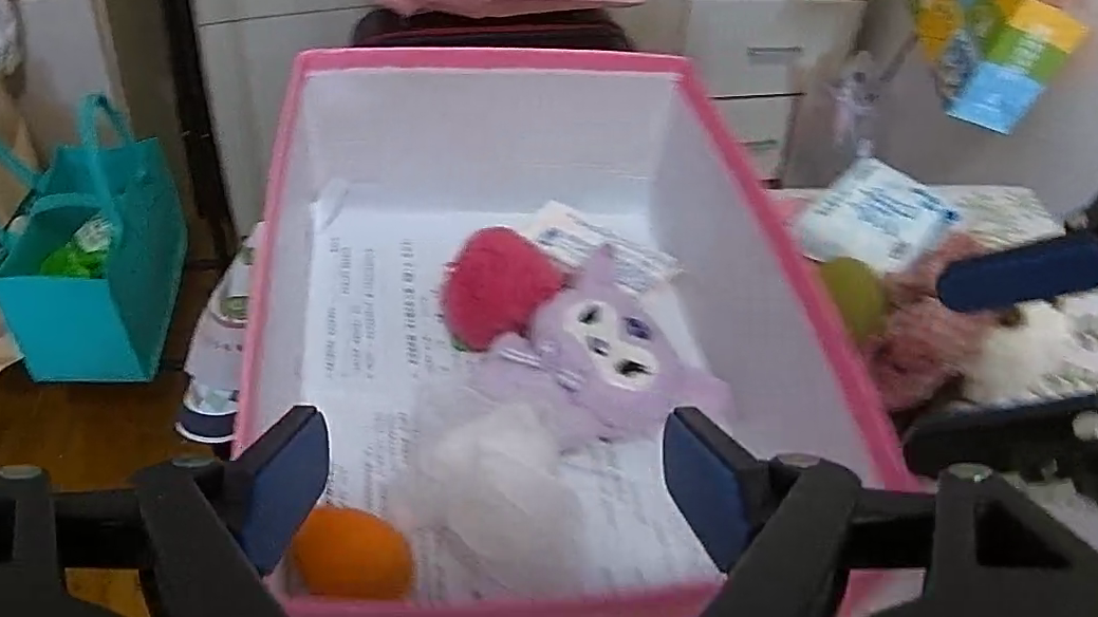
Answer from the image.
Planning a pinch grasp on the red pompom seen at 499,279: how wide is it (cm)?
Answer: 6.1 centimeters
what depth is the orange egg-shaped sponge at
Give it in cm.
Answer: 26.3 centimeters
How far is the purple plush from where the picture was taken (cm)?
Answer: 33.6 centimeters
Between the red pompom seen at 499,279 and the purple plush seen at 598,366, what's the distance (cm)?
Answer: 6.9 centimeters
